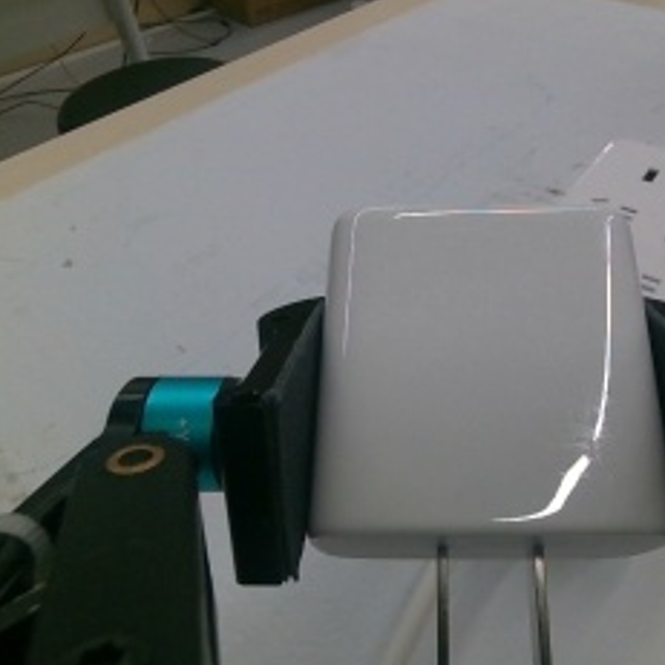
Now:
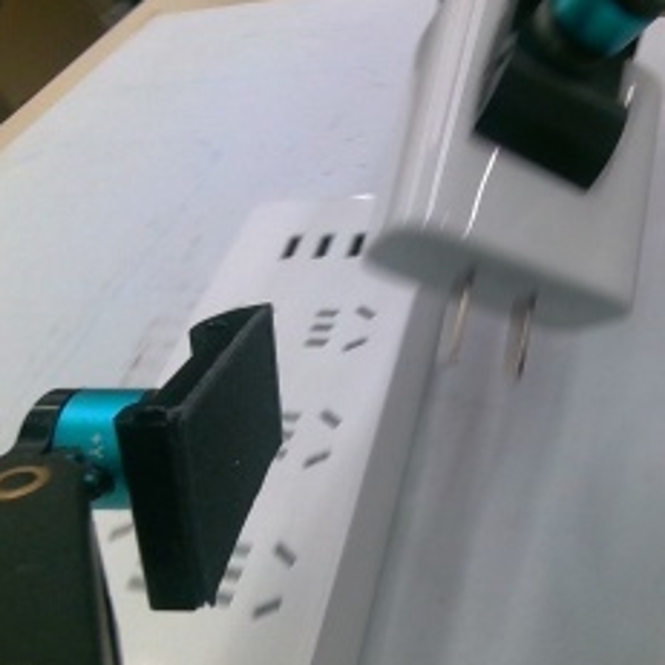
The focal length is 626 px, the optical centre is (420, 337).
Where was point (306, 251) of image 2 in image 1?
[663, 182]
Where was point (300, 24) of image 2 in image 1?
[627, 24]
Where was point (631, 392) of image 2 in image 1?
out of view
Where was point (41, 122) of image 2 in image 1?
[389, 24]
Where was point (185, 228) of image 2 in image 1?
[520, 141]
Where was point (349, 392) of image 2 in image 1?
out of view
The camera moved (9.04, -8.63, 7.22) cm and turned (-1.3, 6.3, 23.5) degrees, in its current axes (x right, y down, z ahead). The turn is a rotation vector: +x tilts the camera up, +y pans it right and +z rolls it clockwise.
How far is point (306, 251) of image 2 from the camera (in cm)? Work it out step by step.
Same point in image 1: (663, 182)
Lens distortion: small
Corrected for the turn = (663, 182) rotated by (1.3, -6.3, -23.5) degrees = (508, 103)
Parallax in x = 508 - 306 = 202 px
Pixels from centre = 508 - 420 = 88 px
Depth = (focal length · move right - pixels from centre · move ahead) / parallax = (626 · 9.04 - 88 · 7.22) / 202 = (5659.04 - 635.36) / 202 = 5023.68 / 202 = 24.9 cm
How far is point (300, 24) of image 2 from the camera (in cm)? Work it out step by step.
Same point in image 1: (627, 24)
Lens distortion: small
Corrected for the turn = (627, 24) rotated by (1.3, -6.3, -23.5) degrees = (415, -30)
Parallax in x = 415 - 300 = 115 px
Pixels from centre = 415 - 420 = -5 px
Depth = (focal length · move right - pixels from centre · move ahead) / parallax = (626 · 9.04 - (-5) · 7.22) / 115 = (5659.04 - (-36.1)) / 115 = 5695.14 / 115 = 49.5 cm
